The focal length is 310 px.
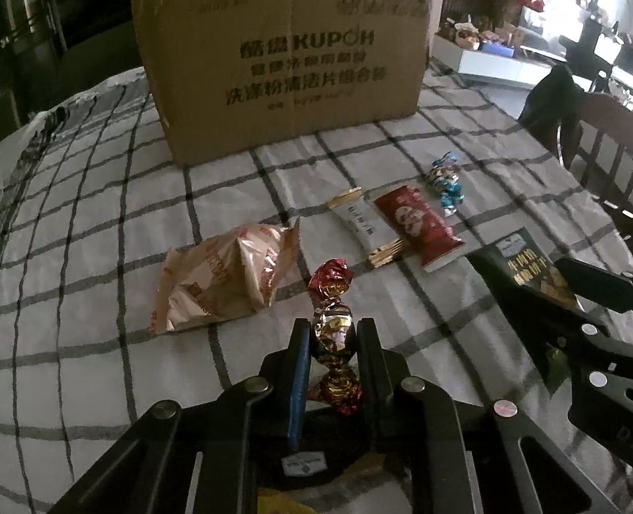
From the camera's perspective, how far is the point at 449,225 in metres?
0.19

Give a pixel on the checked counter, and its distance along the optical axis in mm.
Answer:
(89, 310), 157 mm

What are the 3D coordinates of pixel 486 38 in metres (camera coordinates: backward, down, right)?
(-1.527, -1.586, 1.204)

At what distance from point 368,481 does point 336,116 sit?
0.848ft

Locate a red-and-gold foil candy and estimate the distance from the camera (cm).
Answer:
(333, 335), 11.3 cm

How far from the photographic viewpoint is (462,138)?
0.25 meters

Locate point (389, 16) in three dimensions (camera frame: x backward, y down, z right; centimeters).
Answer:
(-17.3, -18.2, 5.2)

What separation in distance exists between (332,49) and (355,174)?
3.90 inches

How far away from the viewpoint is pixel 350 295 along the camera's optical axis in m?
0.16

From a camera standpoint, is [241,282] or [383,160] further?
[383,160]

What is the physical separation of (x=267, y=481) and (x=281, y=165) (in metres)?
0.21

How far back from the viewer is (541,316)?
4.13 inches

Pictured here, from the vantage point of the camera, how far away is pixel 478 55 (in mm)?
1573

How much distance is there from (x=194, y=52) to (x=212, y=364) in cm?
18.8

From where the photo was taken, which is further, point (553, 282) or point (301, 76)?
point (301, 76)

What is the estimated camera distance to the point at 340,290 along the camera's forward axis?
0.13 meters

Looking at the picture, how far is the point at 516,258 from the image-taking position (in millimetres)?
135

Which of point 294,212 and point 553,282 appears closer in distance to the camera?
point 553,282

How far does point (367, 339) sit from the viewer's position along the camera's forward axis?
0.10 m
